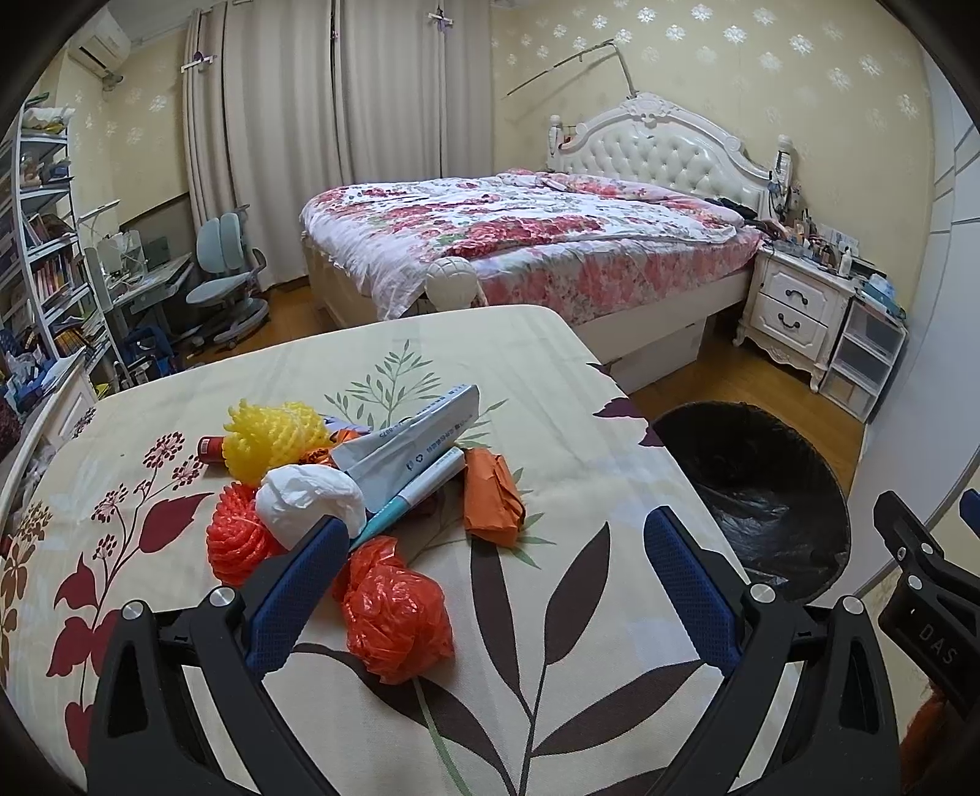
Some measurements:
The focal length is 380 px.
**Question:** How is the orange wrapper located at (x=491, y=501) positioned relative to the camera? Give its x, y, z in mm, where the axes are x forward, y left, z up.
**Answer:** 204, 0, -50

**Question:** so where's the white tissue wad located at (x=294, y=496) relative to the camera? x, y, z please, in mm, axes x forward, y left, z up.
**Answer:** 152, 91, -39

